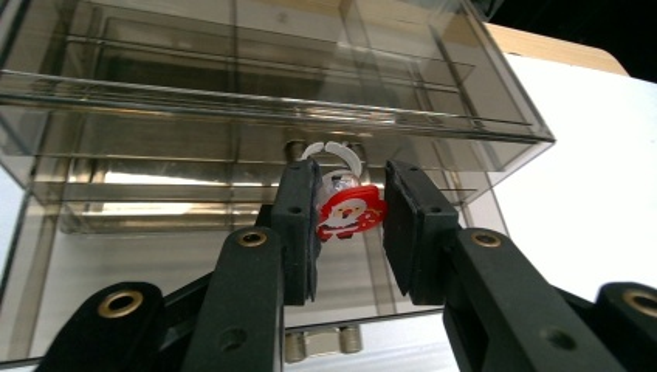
Do you have the clasped Santa charm in sight?
Yes.
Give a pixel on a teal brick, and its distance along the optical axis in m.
This image doesn't seem to have a teal brick in it.
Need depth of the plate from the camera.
I don't see the plate anywhere in the frame.
Give an estimate of the distance between pixel (442,126) and pixel (411,196).
0.072 m.
